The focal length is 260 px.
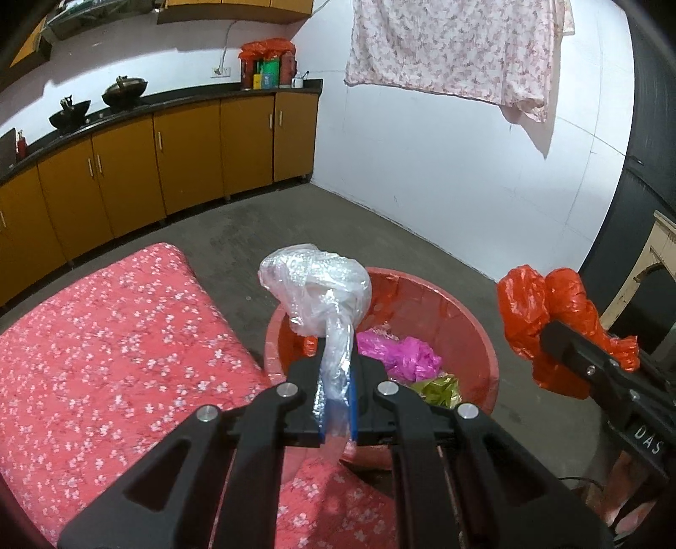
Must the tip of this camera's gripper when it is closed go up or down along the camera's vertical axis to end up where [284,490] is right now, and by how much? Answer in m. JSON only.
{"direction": "down", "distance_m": 0.129}

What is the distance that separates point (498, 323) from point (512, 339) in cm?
106.5

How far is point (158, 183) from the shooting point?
1162 mm

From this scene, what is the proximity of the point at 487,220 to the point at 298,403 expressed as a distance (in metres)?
1.322

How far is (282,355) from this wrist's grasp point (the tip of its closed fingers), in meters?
0.142

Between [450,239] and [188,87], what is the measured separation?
2071 mm

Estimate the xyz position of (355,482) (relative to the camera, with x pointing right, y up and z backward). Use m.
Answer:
(0.015, -0.166, -0.160)

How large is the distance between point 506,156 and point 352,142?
984 millimetres

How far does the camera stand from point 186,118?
3.476 feet

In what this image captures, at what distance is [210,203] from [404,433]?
1838 mm

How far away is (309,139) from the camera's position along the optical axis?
5.639 feet

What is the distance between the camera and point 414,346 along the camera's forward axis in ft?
1.109

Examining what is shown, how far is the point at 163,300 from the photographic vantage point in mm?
281

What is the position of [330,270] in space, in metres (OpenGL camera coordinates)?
(-0.003, 0.002, -0.112)

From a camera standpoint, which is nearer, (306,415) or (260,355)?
(306,415)

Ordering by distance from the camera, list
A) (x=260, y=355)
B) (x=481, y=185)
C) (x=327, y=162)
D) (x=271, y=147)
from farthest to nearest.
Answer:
(x=327, y=162) → (x=271, y=147) → (x=481, y=185) → (x=260, y=355)

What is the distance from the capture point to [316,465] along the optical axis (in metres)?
0.167

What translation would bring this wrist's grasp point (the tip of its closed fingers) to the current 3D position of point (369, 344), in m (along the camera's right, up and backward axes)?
(0.044, -0.058, -0.210)

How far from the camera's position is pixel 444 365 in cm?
34.0

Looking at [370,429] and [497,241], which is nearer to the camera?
[370,429]

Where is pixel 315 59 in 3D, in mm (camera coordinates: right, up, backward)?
(-154, 1586, -1402)

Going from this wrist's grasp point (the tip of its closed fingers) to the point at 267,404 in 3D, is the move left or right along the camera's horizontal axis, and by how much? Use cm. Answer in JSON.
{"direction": "left", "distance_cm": 2.1}

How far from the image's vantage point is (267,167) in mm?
1635

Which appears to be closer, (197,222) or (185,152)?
(185,152)

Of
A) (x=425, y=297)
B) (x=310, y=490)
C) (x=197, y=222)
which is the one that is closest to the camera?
(x=310, y=490)

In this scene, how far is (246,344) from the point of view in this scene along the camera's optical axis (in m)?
0.813

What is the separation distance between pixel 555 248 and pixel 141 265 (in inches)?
56.24
